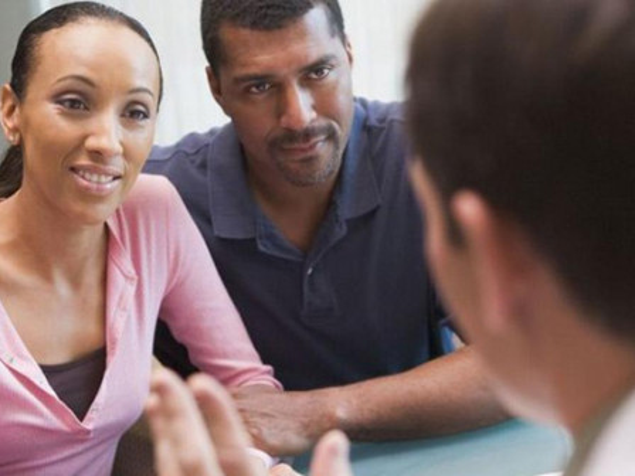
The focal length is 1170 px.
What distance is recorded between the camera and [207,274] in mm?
1725

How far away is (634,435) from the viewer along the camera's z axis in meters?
0.56

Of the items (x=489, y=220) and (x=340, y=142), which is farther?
(x=340, y=142)

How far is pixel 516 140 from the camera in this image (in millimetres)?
545

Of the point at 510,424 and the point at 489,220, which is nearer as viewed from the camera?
the point at 489,220

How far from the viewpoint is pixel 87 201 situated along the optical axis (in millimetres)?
1481

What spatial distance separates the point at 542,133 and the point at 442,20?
0.08 m

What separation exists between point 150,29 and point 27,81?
79.8 inches

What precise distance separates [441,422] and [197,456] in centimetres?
88

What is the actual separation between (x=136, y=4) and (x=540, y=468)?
2.45m

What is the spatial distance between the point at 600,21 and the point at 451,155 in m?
0.10

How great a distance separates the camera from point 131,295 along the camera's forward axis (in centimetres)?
159

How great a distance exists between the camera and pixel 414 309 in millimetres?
1832

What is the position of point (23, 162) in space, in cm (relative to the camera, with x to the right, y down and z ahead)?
(-39, -10, 156)

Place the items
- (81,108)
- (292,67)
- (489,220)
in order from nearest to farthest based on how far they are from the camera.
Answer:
(489,220) → (81,108) → (292,67)

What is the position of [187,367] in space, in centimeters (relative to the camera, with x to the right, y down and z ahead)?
(-20, 20, 184)

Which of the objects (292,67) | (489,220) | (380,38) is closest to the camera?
(489,220)

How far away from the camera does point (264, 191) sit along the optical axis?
188 cm

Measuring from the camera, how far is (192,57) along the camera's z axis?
137 inches

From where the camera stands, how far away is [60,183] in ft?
4.84

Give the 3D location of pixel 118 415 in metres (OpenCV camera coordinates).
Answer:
(-0.26, 0.23, 1.53)

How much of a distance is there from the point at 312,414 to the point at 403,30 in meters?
1.01

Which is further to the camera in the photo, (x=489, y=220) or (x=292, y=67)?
(x=292, y=67)
